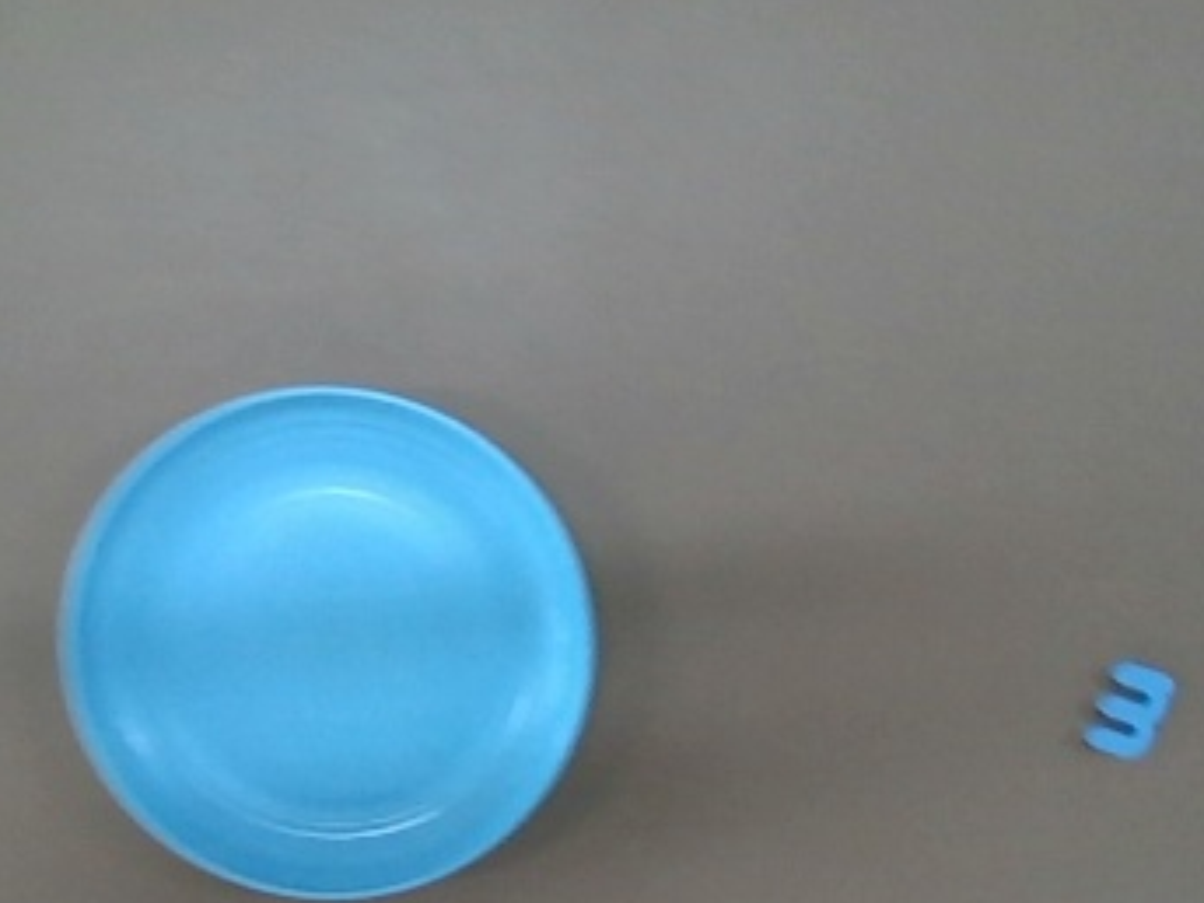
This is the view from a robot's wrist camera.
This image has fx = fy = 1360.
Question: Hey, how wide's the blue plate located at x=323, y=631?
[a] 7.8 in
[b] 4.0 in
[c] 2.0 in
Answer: a

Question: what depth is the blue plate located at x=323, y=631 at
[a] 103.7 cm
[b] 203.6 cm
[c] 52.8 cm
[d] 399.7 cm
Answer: c

